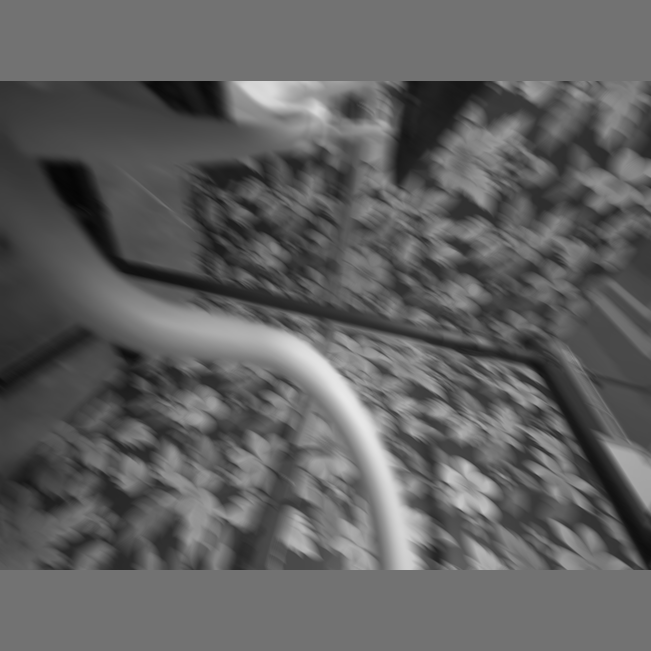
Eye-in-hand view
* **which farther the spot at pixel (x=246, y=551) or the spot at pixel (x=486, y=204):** The spot at pixel (x=486, y=204)
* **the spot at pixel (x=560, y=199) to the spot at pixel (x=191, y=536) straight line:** 79.8 cm
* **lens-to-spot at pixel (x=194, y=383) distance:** 54.8 cm
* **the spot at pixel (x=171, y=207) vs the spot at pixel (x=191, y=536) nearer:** The spot at pixel (x=191, y=536)
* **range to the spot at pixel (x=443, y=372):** 65.0 cm
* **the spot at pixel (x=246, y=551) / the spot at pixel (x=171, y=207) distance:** 61.2 cm
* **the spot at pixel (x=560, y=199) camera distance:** 52.5 cm
